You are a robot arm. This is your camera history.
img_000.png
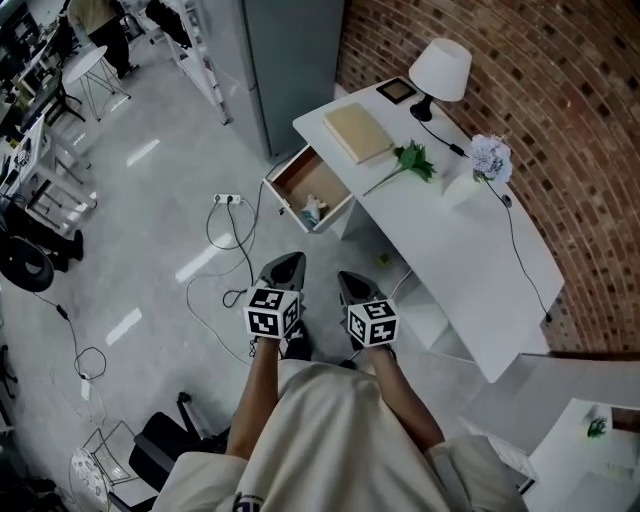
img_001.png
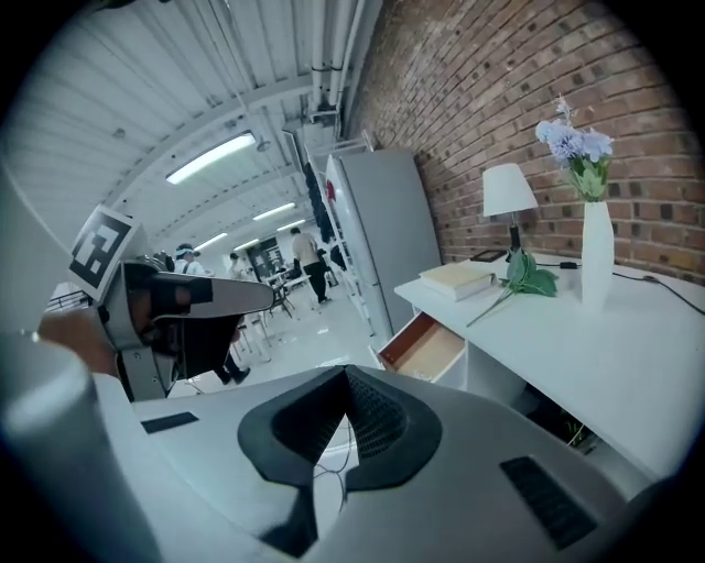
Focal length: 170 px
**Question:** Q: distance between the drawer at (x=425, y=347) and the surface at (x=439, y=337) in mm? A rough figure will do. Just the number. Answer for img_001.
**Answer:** 66

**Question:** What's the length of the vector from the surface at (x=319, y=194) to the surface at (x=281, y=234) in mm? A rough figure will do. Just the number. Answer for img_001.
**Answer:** 2630

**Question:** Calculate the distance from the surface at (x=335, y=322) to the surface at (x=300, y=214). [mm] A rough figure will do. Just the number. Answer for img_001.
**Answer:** 2941

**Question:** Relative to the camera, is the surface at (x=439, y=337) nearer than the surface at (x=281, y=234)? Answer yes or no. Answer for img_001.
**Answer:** yes

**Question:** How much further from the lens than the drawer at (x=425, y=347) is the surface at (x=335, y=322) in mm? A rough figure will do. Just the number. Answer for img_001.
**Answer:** 1602

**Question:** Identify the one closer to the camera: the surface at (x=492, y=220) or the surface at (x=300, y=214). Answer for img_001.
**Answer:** surface at (x=492, y=220)

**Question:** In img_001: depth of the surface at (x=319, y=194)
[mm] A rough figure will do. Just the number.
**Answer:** 1520

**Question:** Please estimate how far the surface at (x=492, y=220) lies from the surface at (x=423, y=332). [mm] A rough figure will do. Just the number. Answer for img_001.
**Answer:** 660

